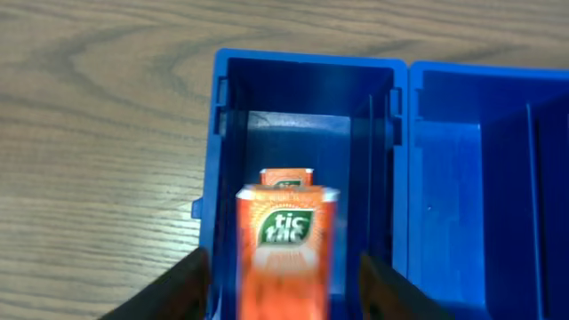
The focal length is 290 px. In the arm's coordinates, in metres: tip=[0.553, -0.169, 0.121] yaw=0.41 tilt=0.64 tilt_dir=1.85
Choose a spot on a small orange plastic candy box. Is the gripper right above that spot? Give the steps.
Small orange plastic candy box: pixel (286, 244)
Where the gripper would land: (277, 259)
Offset right in the picture: about 0.003 m
Offset up in the picture: about 0.005 m
Picture right, in the arm's axes = (cos(yaw), sin(yaw)) = (cos(0.41), sin(0.41)) = (0.917, 0.399)
Picture up, in the arm's axes = (-sin(yaw), cos(yaw)) = (-0.399, 0.917)
Move = offset right * picture right + offset up * picture up = 0.003 * (0.917, 0.399) + 0.005 * (-0.399, 0.917) = (0.001, 0.006) m
Goal = tip + move = (0.553, -0.169) + (0.001, 0.006) = (0.554, -0.163) m
Distance to move = sqrt(0.001^2 + 0.006^2) = 0.006 m
Lined up (within 0.02 m)? 0.006 < 0.02, so yes
